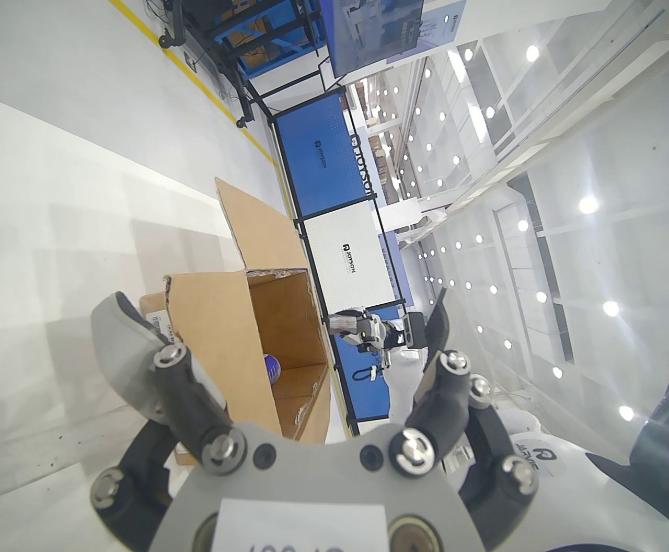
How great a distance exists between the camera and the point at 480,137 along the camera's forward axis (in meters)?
4.45

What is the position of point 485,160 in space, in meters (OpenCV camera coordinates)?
(3.145, -2.281, 4.592)

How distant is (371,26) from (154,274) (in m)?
2.65

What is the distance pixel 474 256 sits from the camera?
614.5 cm

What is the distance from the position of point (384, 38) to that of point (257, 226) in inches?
106.29

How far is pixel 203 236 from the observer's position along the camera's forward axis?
48.4cm

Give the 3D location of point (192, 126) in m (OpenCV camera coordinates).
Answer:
(-0.870, -1.053, 1.656)

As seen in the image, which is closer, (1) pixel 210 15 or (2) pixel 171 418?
(2) pixel 171 418

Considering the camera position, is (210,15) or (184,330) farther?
(210,15)

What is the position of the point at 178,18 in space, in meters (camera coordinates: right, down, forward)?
(-0.900, -1.671, 1.442)

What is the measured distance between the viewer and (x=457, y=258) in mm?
6643

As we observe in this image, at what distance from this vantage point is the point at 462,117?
184.73 inches

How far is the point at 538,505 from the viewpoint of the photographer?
0.31 m

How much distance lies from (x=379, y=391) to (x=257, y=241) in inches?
132.28

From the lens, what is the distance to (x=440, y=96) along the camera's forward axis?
16.695 ft

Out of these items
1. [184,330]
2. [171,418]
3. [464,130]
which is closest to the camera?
[171,418]

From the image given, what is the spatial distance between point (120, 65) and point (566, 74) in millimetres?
4789

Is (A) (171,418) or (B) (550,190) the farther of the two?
(B) (550,190)

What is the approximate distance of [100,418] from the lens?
0.23 meters

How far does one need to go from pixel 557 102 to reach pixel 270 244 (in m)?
4.91

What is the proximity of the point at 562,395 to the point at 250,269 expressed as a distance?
6.61 m

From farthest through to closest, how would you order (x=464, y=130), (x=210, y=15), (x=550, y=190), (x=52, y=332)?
1. (x=464, y=130)
2. (x=550, y=190)
3. (x=210, y=15)
4. (x=52, y=332)

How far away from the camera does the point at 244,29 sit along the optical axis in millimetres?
2090
